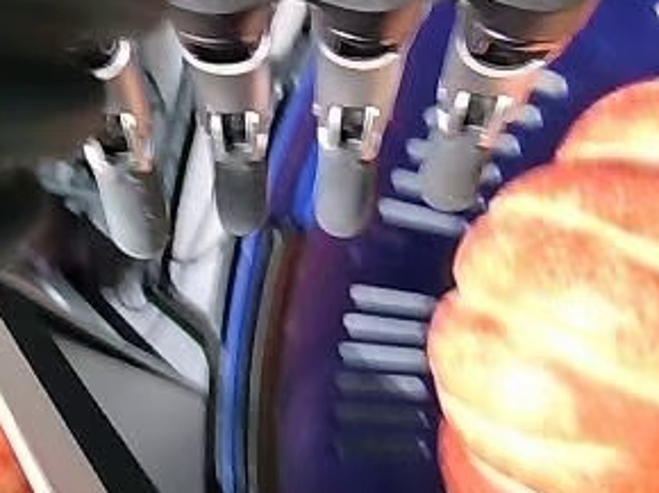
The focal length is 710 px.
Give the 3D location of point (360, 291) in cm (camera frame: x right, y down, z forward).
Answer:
(1.5, 2.3, 36.5)

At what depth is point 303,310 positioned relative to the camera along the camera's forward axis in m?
0.352

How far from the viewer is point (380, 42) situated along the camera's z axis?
14.5 centimetres

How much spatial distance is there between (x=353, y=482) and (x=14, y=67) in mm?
338

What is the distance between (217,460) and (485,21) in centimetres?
26.6

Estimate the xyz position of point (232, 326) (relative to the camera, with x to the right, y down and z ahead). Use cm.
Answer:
(-4.6, 3.7, 33.8)

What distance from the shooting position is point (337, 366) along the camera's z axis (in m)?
0.366

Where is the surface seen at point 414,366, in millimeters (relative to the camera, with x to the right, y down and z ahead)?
(45, 64, 381)

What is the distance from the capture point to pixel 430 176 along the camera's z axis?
17.6 cm

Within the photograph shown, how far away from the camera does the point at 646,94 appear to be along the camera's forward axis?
0.287 meters

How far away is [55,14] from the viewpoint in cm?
5.3

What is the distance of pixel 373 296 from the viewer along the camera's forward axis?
36.9 cm

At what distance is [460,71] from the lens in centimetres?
14.2

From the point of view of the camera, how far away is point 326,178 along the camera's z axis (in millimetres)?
178
